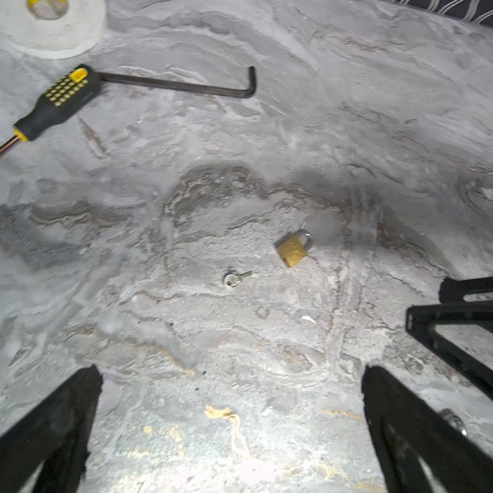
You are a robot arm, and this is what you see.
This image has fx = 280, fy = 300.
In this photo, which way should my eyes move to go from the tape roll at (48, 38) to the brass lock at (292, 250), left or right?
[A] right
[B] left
[A]
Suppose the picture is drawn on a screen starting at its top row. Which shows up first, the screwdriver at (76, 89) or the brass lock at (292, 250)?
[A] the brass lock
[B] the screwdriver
[B]
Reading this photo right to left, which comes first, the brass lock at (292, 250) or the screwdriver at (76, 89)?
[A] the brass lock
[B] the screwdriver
[A]
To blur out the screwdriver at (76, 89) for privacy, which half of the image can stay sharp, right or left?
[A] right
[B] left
[A]
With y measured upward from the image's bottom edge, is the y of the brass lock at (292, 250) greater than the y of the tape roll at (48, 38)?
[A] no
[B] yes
[A]
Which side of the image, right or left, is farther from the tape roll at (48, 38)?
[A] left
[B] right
[B]
